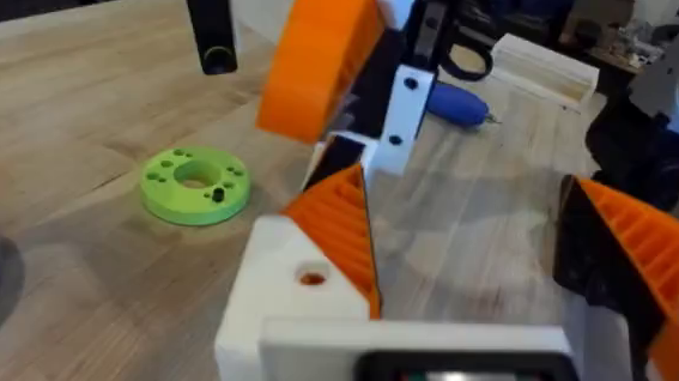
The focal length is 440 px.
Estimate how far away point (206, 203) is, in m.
0.356
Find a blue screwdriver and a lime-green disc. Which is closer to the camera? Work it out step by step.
Blue screwdriver: pixel (454, 104), depth ≈ 58.7 cm
Lime-green disc: pixel (195, 179), depth ≈ 39.4 cm
Depths: 39.4 < 58.7
Closer to the camera: lime-green disc
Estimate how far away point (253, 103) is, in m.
0.526
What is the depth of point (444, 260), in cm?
39.5
